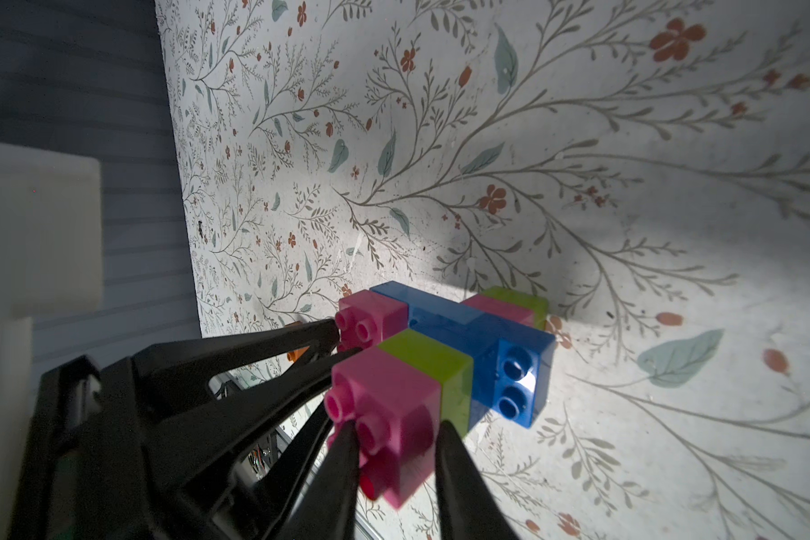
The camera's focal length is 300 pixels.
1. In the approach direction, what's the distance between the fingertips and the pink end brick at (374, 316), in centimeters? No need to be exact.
6 centimeters
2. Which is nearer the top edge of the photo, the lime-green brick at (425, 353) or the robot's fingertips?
the lime-green brick at (425, 353)
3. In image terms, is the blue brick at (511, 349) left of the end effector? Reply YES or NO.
NO
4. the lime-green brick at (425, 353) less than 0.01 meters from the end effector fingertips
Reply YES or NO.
NO
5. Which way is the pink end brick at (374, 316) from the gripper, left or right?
left
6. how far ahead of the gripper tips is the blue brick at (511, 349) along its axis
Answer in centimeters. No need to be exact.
3 centimeters
